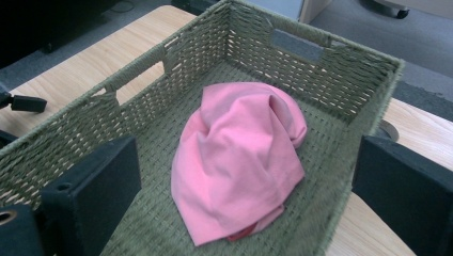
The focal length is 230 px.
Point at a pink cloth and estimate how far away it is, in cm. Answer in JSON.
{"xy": [238, 173], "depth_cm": 25.6}
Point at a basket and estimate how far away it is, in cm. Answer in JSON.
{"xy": [339, 78], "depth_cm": 32.9}
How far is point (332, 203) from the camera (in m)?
0.187
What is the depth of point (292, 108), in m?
0.323
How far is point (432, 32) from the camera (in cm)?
153.6
